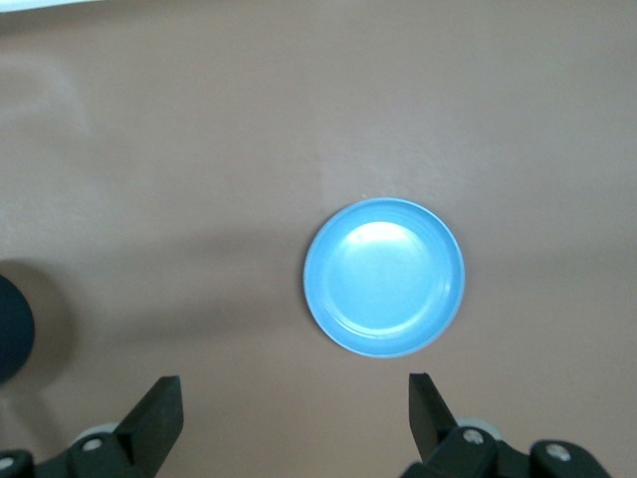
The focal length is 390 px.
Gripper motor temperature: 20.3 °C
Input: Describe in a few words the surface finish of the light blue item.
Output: smooth and glossy
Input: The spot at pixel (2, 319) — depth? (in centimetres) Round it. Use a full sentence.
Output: In camera coordinates, the spot at pixel (2, 319) has a depth of 43 cm.
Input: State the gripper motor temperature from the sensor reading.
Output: 20.3 °C
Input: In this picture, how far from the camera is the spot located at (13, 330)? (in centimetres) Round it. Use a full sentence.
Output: Looking through the camera, the spot located at (13, 330) is about 44 cm away.
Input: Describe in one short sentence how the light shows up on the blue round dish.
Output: A bright, soft-edged glare reflects off the upper part of the dish.
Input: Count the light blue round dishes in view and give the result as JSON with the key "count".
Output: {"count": 1}
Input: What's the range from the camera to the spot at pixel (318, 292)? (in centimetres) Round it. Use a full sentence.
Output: The spot at pixel (318, 292) has a depth from the camera of 47 cm.
